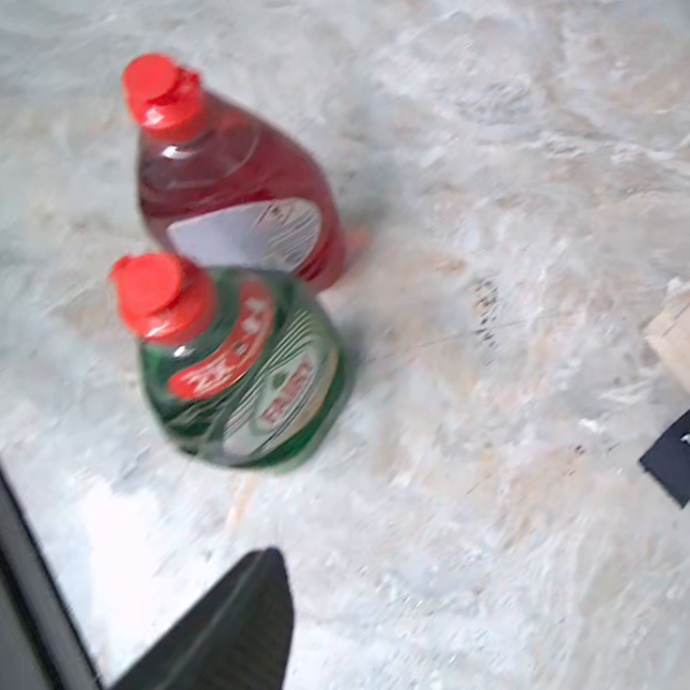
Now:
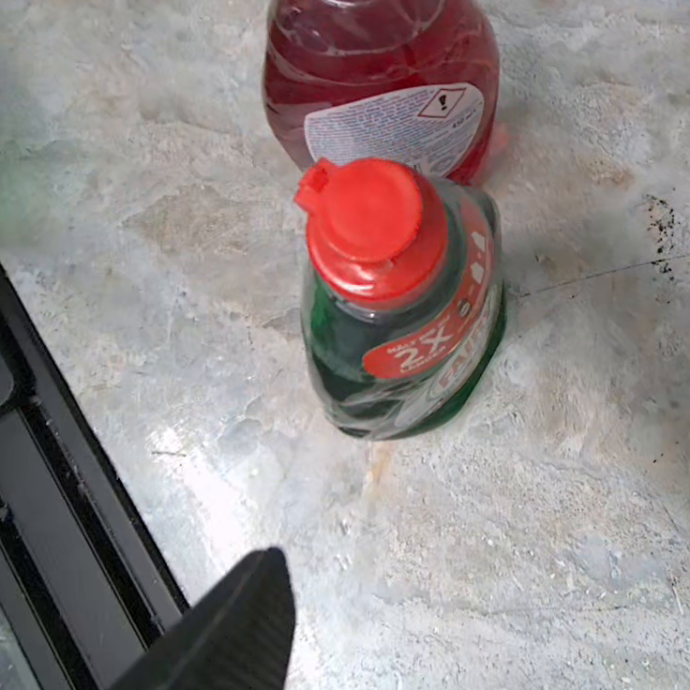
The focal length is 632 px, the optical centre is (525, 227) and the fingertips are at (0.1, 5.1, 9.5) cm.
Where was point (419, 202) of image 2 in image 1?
[180, 273]
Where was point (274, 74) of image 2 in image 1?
[143, 198]
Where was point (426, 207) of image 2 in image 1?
[188, 277]
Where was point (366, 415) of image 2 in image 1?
[187, 434]
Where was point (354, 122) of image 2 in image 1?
[207, 229]
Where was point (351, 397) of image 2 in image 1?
[173, 419]
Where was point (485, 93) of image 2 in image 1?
[319, 205]
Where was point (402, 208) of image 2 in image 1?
[167, 277]
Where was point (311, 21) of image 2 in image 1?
[160, 165]
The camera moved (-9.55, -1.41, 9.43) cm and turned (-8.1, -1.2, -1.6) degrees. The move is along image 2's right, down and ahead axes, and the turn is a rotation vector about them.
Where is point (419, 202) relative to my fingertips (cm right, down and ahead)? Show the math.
In image 1: (180, 273)
Lens distortion: small
With the camera's turn undone = (180, 273) rotated by (8.1, 1.2, 1.6) degrees = (197, 174)
Parallax in x = 197 - 419 = -222 px
Pixels from centre = 197 - 525 = -328 px
Depth = (focal length × move right - pixels from centre × move ahead) / parallax = (632 × (-9.55) - (-328) × 9.43) / (-222) = (-6035.6 - (-3093.04)) / (-222) = -2942.56 / (-222) = 13.3 cm
Right of the camera = (x - centre x) × depth / focal length = (419 - 525) × 13.3 / 632 = -2.2 cm
Down from the camera = (y - centre y) × depth / focal length = (202 - 227) × 13.3 / 632 = -0.5 cm
From the fingertips = (right, down, depth) - fingertips = (-2.2, -0.5, 13.3) - (0.1, 5.1, 9.5) = (-2.3, -5.6, 3.8) cm
Between the fingers? no
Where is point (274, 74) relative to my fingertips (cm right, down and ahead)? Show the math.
In image 1: (143, 198)
Lens distortion: small
With the camera's turn undone = (143, 198) rotated by (8.1, 1.2, 1.6) degrees = (156, 98)
Parallax in x = 156 - 274 = -118 px
Pixels from centre = 156 - 525 = -369 px
Depth = (focal length × move right - pixels from centre × move ahead) / parallax = (632 × (-9.55) - (-369) × 9.43) / (-118) = (-6035.6 - (-3479.67)) / (-118) = -2555.93 / (-118) = 21.7 cm
Right of the camera ≈ -8.7 cm
Down from the camera ≈ -4.9 cm
From the fingertips = (right, down, depth) - fingertips = (-8.7, -4.9, 21.7) - (0.1, 5.1, 9.5) = (-8.8, -10.0, 12.2) cm
Between the fingers? no
